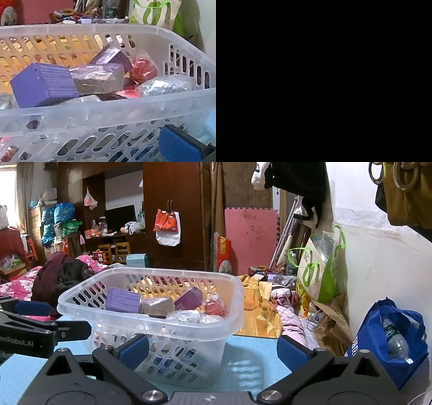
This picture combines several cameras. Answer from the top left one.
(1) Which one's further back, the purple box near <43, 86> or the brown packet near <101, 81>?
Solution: the brown packet
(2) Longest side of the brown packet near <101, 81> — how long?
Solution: 2.2 in
